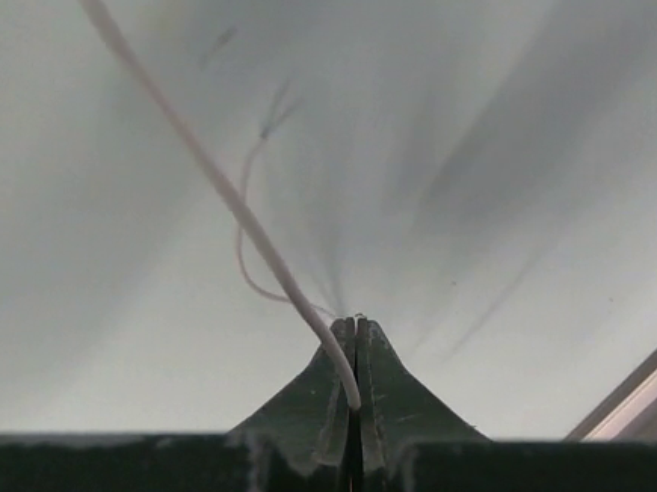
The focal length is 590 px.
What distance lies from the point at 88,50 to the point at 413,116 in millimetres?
85

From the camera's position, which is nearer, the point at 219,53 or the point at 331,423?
the point at 331,423

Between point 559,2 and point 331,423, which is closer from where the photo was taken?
point 331,423

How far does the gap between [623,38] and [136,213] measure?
14.1 cm

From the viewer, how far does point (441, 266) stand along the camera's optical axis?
0.18 metres

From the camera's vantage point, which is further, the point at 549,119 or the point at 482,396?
the point at 482,396

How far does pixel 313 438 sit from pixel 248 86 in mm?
107

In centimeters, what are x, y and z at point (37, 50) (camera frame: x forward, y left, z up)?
(15.4, 7.4, 5.0)

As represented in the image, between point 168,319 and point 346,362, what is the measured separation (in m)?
0.10

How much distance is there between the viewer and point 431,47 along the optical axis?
6.04 inches

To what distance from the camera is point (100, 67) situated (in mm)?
156

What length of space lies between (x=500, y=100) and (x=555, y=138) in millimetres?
20

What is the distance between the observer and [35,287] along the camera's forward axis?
182 millimetres

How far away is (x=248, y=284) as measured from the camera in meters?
0.18

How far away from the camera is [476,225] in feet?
0.57

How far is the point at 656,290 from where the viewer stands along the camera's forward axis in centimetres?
18.4

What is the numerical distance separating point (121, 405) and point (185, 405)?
0.83 inches

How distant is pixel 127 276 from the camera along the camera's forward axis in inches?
7.11

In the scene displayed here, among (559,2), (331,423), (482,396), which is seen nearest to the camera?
(331,423)

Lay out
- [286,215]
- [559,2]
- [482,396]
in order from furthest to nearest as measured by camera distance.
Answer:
[482,396] > [286,215] > [559,2]

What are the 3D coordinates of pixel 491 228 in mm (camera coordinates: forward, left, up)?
(174, -49, 5)

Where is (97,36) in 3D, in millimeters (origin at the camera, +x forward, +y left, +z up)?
(153, 58, 53)

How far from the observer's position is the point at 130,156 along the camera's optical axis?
0.17m
